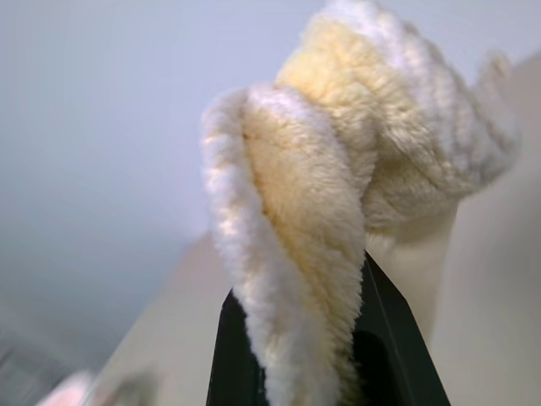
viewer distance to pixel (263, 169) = 6.4 cm.
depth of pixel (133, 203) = 88.4 cm.
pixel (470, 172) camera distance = 7.8 cm.
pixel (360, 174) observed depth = 7.3 cm.
